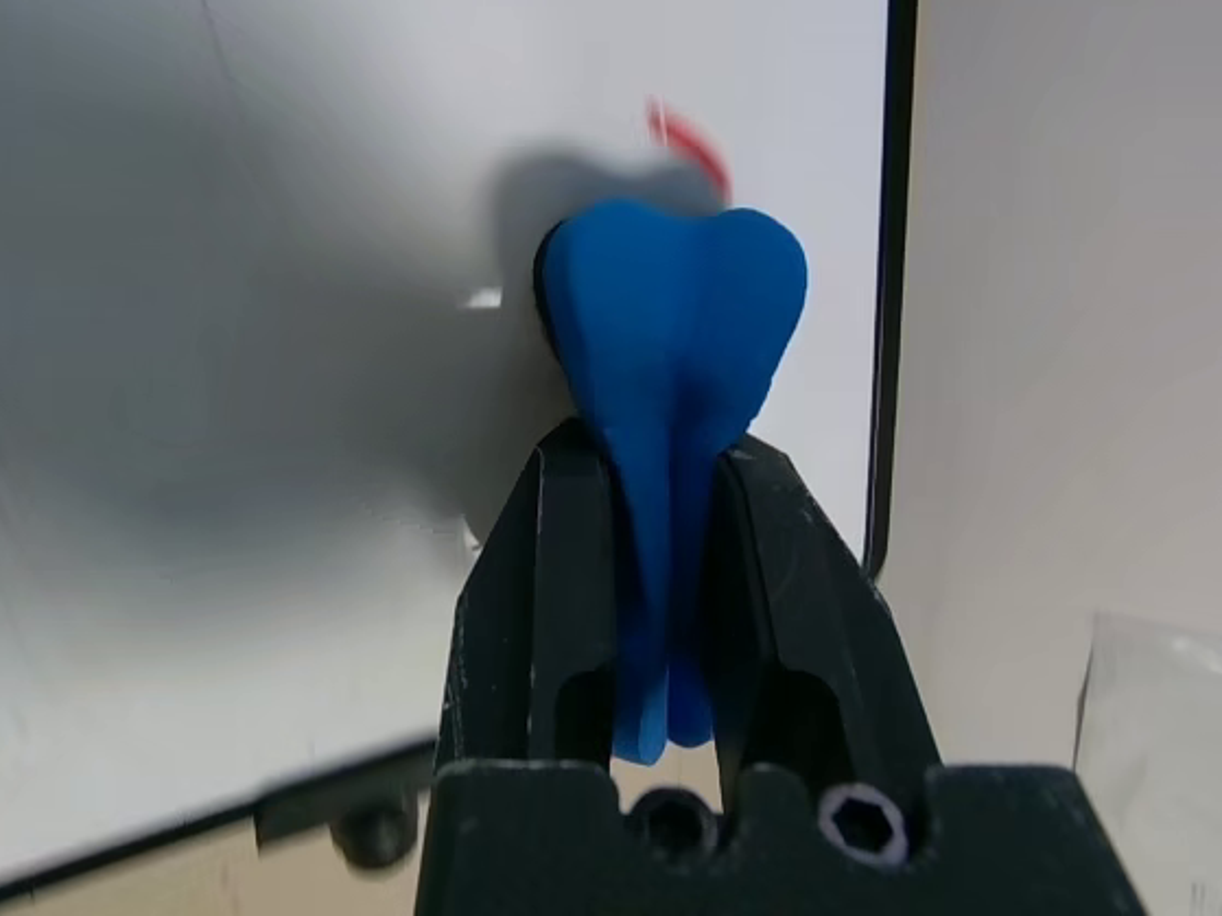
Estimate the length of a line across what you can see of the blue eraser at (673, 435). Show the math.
Physical span ≈ 6.8 cm
Opposite edges: (673, 215), (673, 742)
Span in the image = 742 − 215 = 527 px
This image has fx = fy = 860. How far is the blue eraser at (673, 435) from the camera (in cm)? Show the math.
Distance from the camera = focal length × physical span ÷ span in the image = 860 × 6.8 ÷ 527 = 11.1 cm
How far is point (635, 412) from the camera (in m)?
0.107
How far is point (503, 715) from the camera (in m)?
0.074
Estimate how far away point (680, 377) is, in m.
0.109
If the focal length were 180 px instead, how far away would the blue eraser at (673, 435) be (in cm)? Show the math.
Distance from the camera = focal length × physical span ÷ span in the image = 180 × 6.8 ÷ 527 = 2.3 cm
